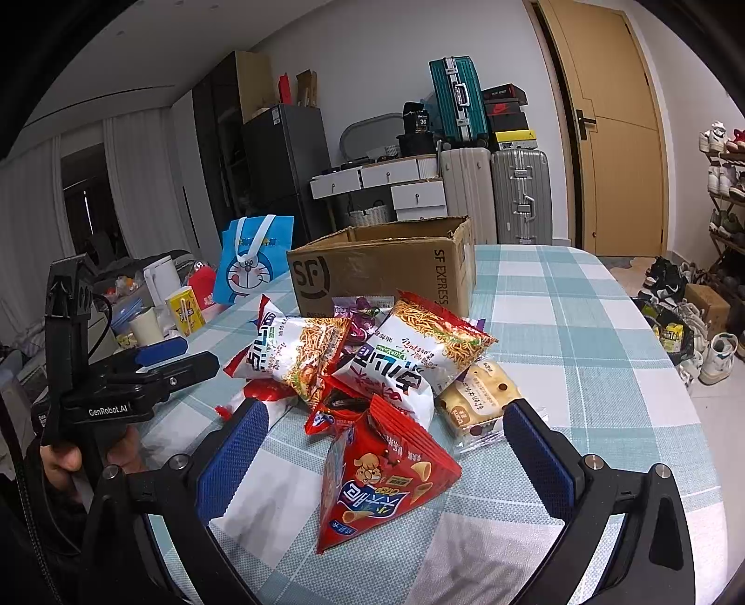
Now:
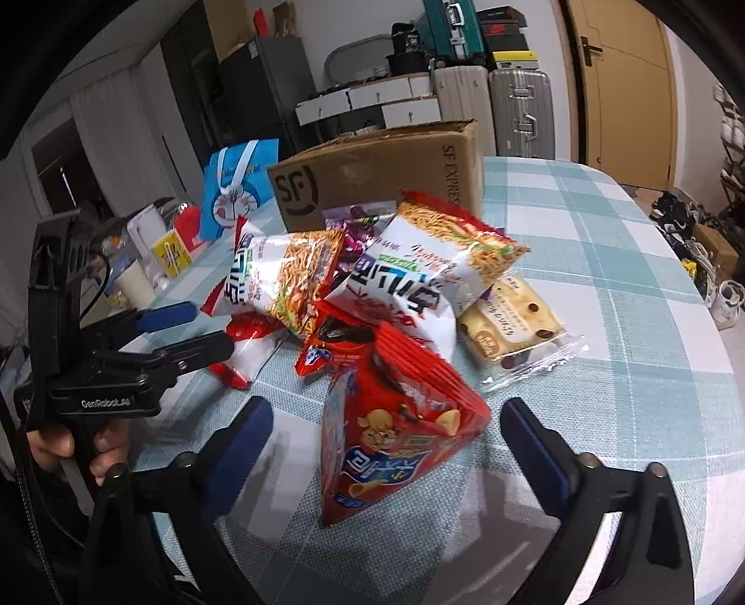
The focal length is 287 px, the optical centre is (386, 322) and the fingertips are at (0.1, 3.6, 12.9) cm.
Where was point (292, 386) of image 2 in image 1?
[298, 443]
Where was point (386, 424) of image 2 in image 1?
[373, 464]
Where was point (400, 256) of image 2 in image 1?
[392, 347]
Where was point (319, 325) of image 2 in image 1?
[325, 396]
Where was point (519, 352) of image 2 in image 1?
[486, 422]
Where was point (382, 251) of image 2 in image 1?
[379, 342]
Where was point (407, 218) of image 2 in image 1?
[400, 316]
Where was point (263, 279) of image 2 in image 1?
[282, 353]
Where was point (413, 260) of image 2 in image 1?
[402, 350]
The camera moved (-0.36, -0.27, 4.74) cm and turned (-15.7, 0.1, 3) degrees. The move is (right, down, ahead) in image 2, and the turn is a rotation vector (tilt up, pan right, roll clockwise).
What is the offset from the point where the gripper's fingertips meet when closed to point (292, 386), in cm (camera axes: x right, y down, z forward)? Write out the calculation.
Match in image 1: (298, 443)
Lens distortion: too large to triangulate
Estimated depth ~ 19.9 cm
Right of the camera ~ -6.9 cm
Down from the camera ~ 4.7 cm
From the fingertips = (right, down, depth) - fingertips = (-6.9, 4.7, 19.9) - (0.1, 3.6, 12.9) = (-7.0, 1.1, 7.0) cm
Would closing now pinch that exact spot? no
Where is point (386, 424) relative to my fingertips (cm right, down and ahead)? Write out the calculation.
Match in image 1: (373, 464)
Lens distortion: too large to triangulate
Estimated depth ~ 9.7 cm
Right of the camera ~ 0.0 cm
Down from the camera ~ 3.6 cm
From the fingertips = (right, down, depth) - fingertips = (0.0, 3.6, 9.7) - (0.1, 3.6, 12.9) = (-0.1, 0.0, -3.2) cm
Would closing now pinch that exact spot? maybe
